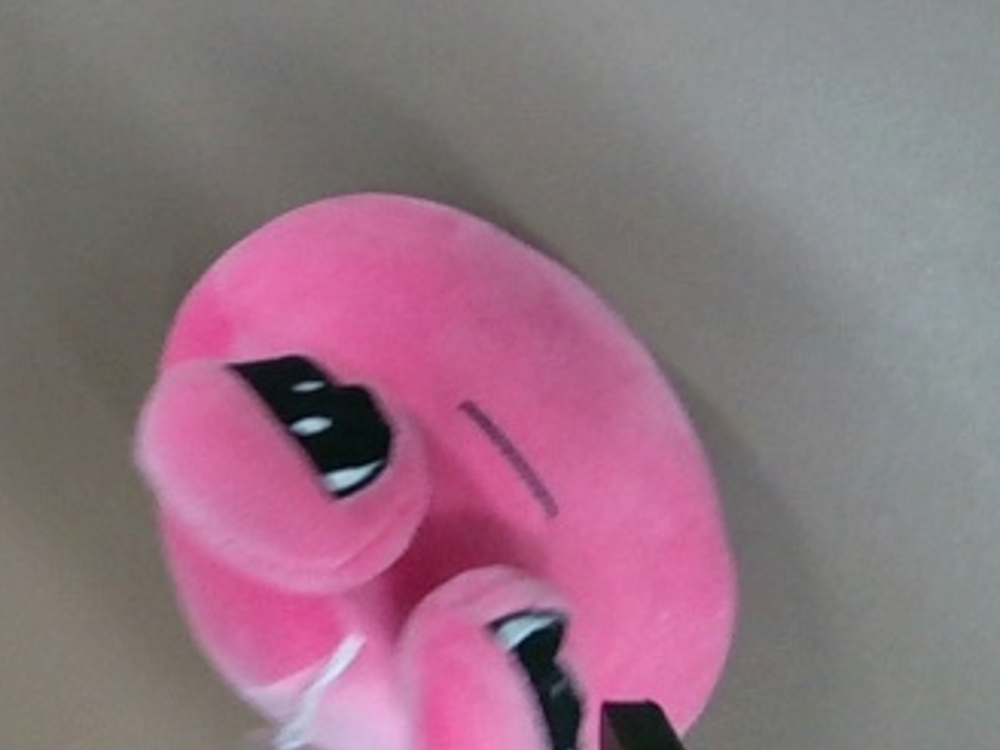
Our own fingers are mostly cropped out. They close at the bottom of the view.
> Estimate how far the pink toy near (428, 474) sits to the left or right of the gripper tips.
Right by 34 millimeters.
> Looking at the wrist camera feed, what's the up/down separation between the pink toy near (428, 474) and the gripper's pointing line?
Up by 6 millimeters.
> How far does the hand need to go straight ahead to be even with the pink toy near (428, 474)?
107 millimeters.
